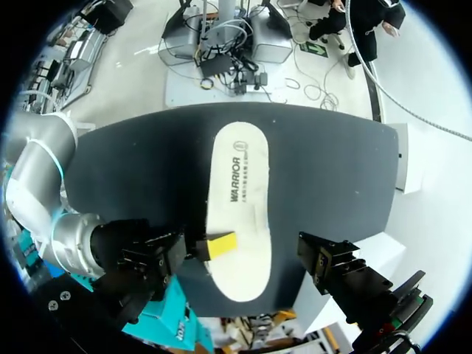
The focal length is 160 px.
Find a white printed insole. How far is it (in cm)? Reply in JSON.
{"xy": [240, 272], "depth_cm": 18.0}
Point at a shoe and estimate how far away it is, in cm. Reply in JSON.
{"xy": [351, 73], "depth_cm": 93.8}
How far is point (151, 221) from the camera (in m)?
0.315
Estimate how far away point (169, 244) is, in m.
0.081
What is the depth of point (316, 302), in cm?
29.1
